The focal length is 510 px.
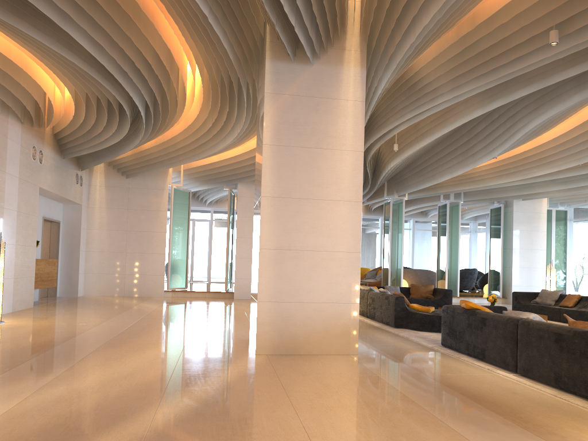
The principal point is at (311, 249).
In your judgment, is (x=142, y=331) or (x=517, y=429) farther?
(x=142, y=331)

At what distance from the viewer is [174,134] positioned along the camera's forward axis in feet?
37.8

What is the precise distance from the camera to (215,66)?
287 inches

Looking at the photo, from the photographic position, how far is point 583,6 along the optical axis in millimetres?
5000

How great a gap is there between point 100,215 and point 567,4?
1338 centimetres

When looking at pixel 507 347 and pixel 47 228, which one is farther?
pixel 47 228

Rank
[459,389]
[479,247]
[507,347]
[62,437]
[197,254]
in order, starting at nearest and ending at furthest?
[62,437], [459,389], [507,347], [197,254], [479,247]

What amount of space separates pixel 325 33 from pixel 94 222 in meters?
11.3

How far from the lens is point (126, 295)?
1516cm

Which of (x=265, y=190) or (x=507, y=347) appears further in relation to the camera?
(x=265, y=190)

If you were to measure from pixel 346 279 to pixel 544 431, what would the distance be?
3.13m

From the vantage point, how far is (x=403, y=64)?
21.5 feet

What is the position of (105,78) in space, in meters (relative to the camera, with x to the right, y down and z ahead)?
(-2.88, -2.40, 7.13)

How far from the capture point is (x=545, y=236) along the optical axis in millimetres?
17336

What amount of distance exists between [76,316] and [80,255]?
217 inches

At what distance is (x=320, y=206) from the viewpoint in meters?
6.18

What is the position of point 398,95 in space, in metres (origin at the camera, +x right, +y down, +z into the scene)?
(1.40, -2.50, 8.26)

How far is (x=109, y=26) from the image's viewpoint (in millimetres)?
5879

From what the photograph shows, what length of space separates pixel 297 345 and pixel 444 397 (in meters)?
2.22

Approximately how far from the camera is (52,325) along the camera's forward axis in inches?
318

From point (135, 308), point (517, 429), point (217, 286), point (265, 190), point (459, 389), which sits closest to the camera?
point (517, 429)

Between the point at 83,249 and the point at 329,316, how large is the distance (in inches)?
434

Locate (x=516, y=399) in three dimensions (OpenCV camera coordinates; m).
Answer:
(1.71, 1.25, 4.26)
